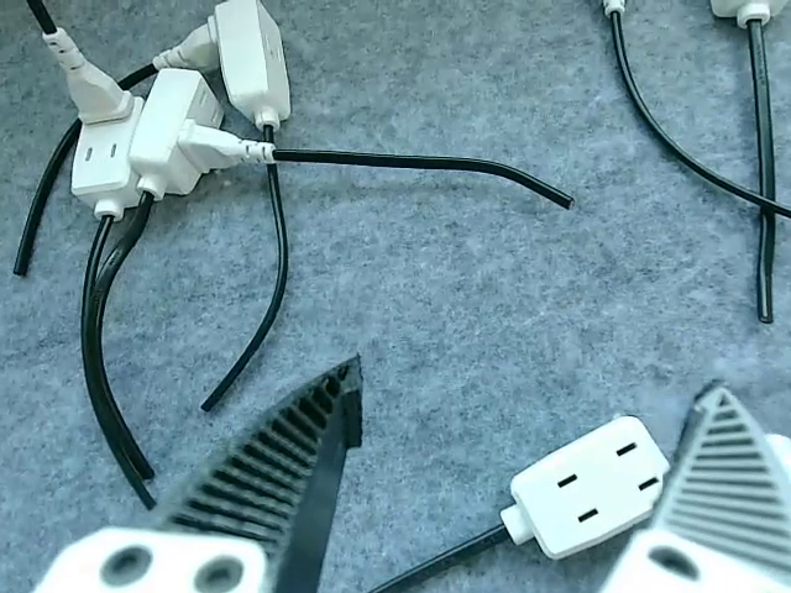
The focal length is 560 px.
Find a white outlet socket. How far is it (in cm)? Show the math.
Position in the image: (592, 486)
Opposite edges: (510, 534), (661, 451)
Apparent span = √((661 − 510)² + (534 − 451)²) = 172 px
True span ≈ 5.6 cm
Distance = focal length × true span / apparent span = 560 × 5.6 / 172 = 18.2 cm
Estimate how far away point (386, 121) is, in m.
0.253
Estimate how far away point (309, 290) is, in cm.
23.4
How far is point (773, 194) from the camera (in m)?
0.216
